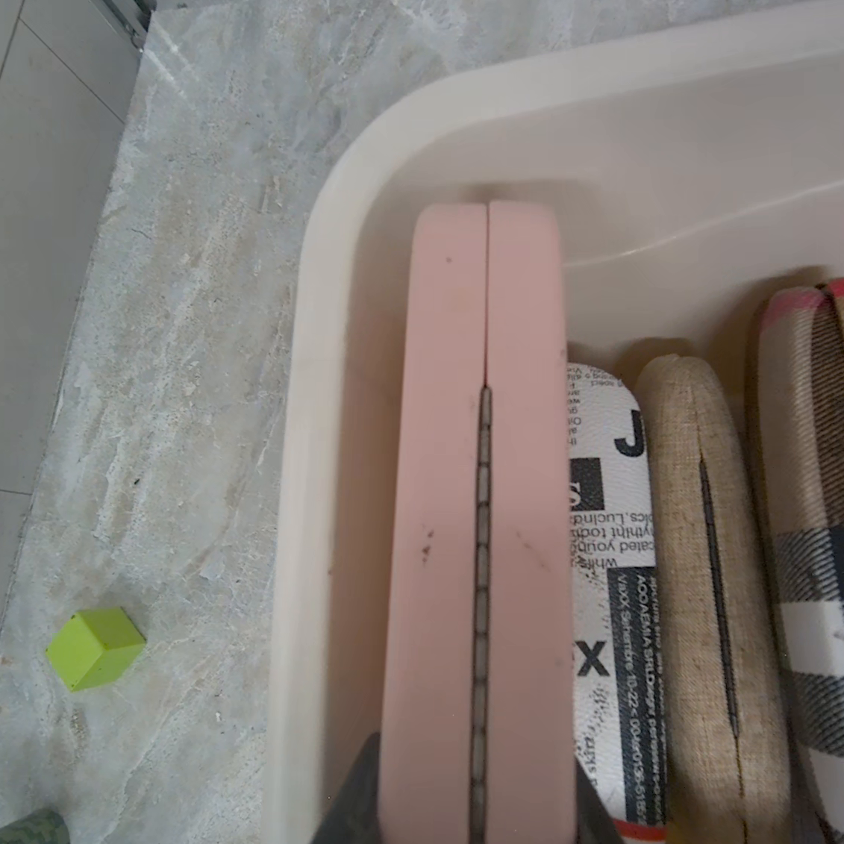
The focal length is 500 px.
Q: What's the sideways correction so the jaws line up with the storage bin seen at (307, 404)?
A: 3.2 cm left to line up with the storage bin seen at (307, 404).
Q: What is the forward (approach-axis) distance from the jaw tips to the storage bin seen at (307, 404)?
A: 3.6 cm along the approach axis.
